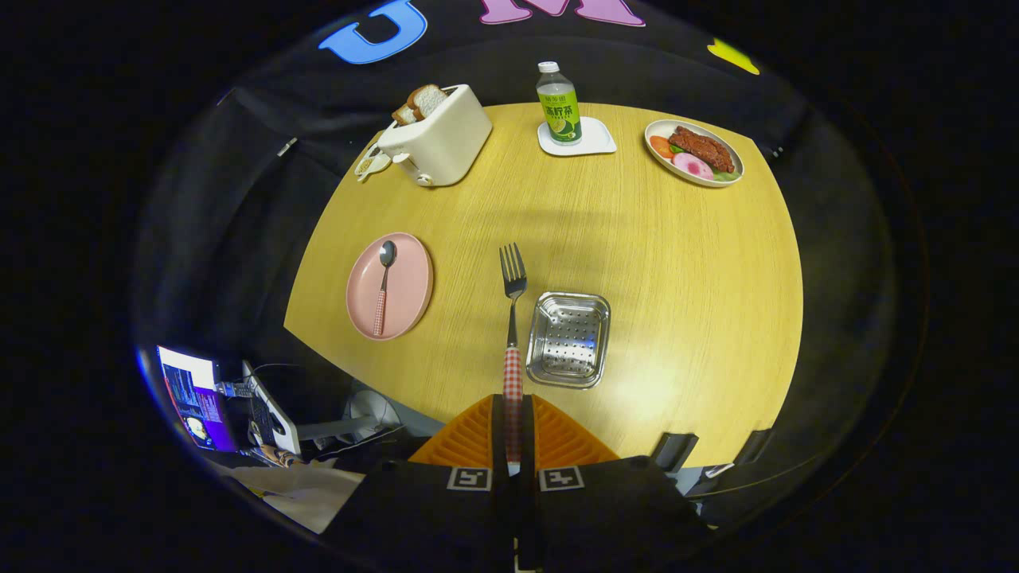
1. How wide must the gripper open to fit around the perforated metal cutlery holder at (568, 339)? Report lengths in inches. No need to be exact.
4 inches
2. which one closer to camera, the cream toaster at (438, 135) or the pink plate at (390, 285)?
The cream toaster
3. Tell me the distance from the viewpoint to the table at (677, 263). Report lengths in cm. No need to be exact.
31 centimetres
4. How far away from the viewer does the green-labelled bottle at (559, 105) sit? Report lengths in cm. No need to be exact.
30 centimetres
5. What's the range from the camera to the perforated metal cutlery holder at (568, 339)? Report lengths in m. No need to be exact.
0.32 metres
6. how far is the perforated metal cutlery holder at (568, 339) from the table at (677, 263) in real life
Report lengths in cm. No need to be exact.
20 centimetres
